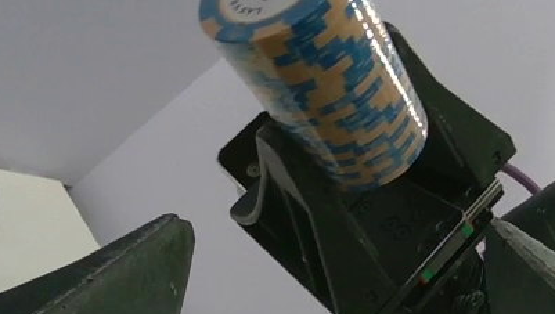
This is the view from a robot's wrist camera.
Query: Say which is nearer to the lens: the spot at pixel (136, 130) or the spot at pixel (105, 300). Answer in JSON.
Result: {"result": "spot at pixel (105, 300)"}
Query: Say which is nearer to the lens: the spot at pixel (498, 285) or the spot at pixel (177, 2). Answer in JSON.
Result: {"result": "spot at pixel (498, 285)"}
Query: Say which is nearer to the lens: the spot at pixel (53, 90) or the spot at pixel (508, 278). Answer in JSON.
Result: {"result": "spot at pixel (508, 278)"}
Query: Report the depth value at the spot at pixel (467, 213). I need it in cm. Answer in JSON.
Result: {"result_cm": 21.8}
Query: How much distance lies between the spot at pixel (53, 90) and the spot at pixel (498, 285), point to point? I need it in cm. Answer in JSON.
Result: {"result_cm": 77.8}
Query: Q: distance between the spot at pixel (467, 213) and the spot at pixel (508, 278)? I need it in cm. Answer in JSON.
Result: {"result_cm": 10.3}
